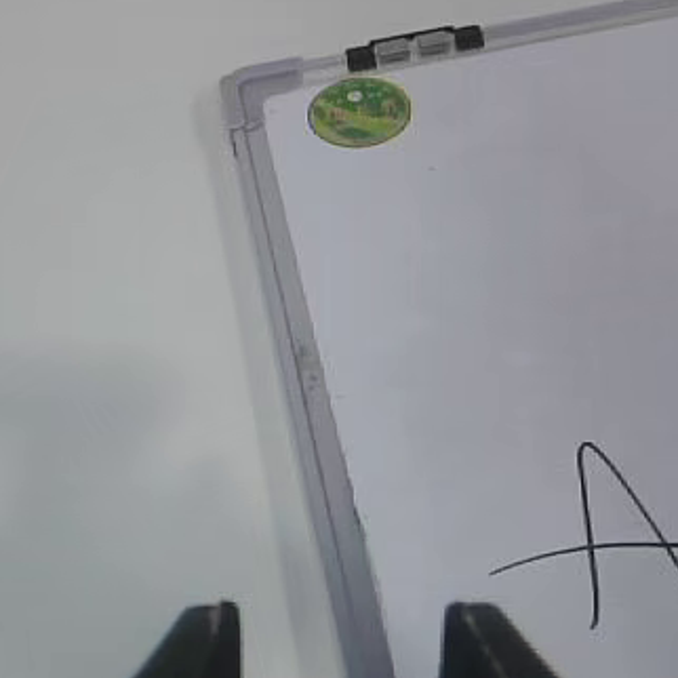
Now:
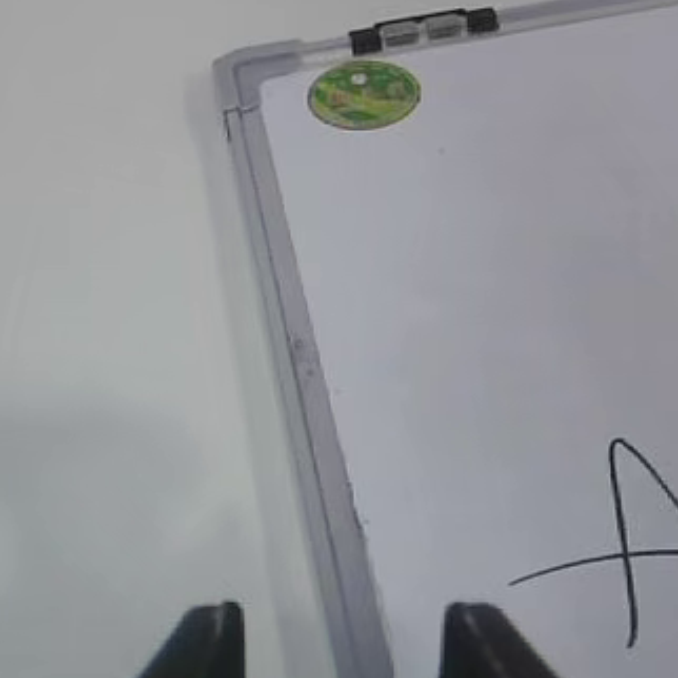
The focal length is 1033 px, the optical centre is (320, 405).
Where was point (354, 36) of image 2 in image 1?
[350, 54]
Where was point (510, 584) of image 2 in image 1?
[492, 574]
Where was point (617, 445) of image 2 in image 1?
[586, 448]
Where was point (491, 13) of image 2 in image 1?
[477, 30]
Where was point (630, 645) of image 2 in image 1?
[593, 626]
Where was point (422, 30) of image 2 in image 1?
[413, 47]
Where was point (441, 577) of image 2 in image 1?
[430, 567]
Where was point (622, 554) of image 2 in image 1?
[587, 547]
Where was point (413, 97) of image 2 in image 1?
[405, 115]
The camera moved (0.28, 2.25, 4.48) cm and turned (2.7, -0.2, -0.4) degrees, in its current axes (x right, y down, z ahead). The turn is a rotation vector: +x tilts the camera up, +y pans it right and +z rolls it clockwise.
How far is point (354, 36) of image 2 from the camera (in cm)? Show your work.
In image 1: (350, 54)
Lens distortion: small
Corrected for the turn = (350, 54) rotated by (-2.7, 0.2, 0.4) degrees = (355, 108)
Parallax in y = 108 - 36 = 72 px
Pixels from centre = 108 - 405 = -297 px
Depth = (focal length × move down - pixels from centre × move ahead) / parallax = (1033 × 2.25 - (-297) × 4.48) / 72 = (2324.25 - (-1330.56)) / 72 = 3654.81 / 72 = 50.8 cm
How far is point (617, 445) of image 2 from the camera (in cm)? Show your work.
In image 1: (586, 448)
Lens distortion: small
Corrected for the turn = (586, 448) rotated by (-2.7, 0.2, 0.4) degrees = (590, 499)
Parallax in y = 499 - 445 = 54 px
Pixels from centre = 499 - 405 = 94 px
Depth = (focal length × move down - pixels from centre × move ahead) / parallax = (1033 × 2.25 - 94 × 4.48) / 54 = (2324.25 - 421.12) / 54 = 1903.13 / 54 = 35.2 cm
